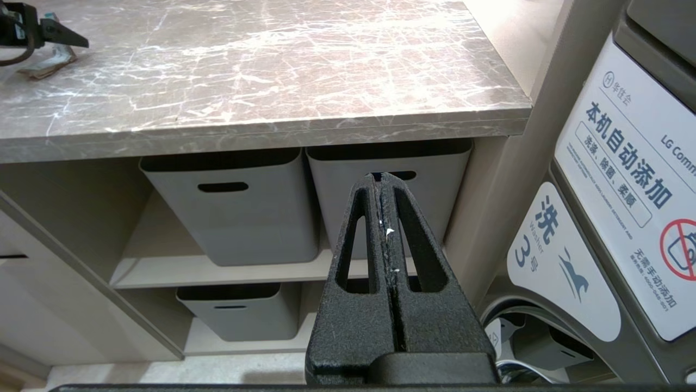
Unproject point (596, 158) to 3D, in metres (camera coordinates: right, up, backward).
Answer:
(0.184, 0.030, -0.253)

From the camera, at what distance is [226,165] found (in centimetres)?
52.7

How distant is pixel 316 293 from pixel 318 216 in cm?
49.0

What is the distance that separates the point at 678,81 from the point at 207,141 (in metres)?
0.400

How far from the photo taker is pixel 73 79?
1.541ft

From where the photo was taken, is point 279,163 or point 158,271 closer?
point 279,163

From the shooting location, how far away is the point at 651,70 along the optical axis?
20.3cm

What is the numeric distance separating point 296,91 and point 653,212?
0.350 meters

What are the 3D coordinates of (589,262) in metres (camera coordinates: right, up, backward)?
(0.190, -0.049, -0.270)

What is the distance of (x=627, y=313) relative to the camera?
234 millimetres

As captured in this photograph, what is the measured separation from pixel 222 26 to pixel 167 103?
226 mm

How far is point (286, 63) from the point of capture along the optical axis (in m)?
0.465

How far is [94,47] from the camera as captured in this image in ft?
1.768

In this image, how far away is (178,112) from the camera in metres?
0.402

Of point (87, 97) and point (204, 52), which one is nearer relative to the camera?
point (87, 97)

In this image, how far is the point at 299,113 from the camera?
38.5 centimetres

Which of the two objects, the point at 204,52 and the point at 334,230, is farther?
the point at 334,230

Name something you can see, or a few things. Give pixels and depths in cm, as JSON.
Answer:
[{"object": "washer panel", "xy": [626, 163], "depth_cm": 22.6}, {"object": "scrap", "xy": [45, 63], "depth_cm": 49.7}]
